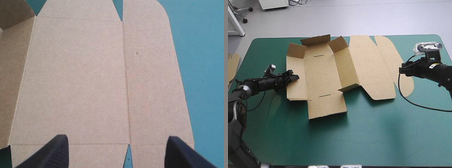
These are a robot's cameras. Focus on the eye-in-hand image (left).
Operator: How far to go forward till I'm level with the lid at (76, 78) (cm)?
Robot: 28.3
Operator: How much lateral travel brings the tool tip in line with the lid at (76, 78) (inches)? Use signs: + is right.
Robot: -2.9
